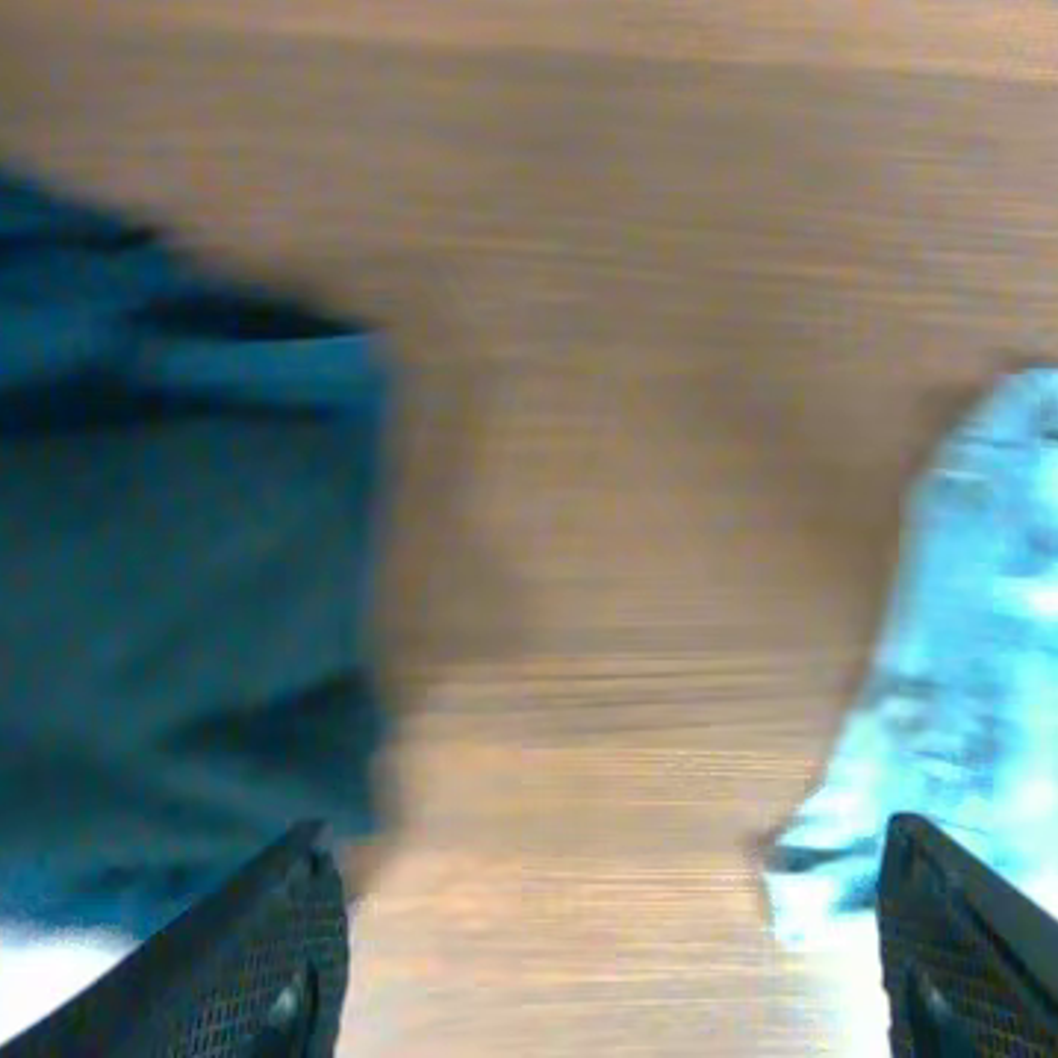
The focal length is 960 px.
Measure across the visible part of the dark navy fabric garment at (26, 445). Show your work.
Physical size ≈ 26.2 cm
Opposite edges: (19, 918), (31, 188)
Size in pixels = √((31 − 19)² + (918 − 188)²) = 730 px
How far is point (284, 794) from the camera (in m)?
0.30
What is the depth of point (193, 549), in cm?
30.5
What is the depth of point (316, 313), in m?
0.37
